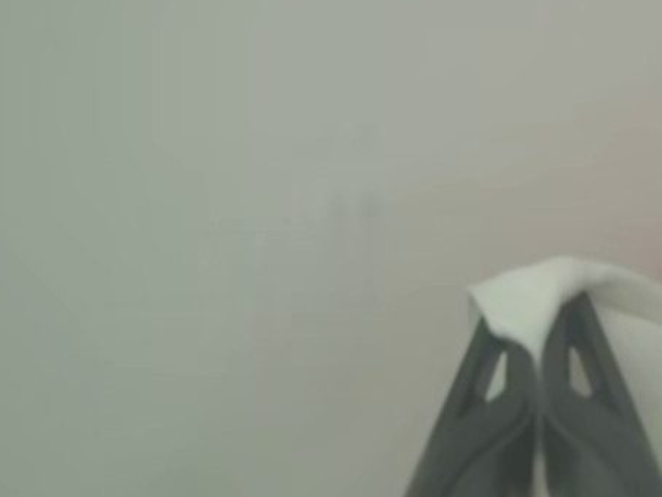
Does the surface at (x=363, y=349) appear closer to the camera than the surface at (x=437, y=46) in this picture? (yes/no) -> no
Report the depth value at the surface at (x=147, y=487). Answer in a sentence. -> It's roughly 14.0in from the lens.
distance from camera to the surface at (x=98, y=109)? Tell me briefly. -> Depth: 11.1in.
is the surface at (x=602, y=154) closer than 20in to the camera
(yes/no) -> yes
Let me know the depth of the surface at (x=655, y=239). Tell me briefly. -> Roughly 12.3in from the viewpoint.
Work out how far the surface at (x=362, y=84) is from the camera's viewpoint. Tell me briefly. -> About 11.0in.
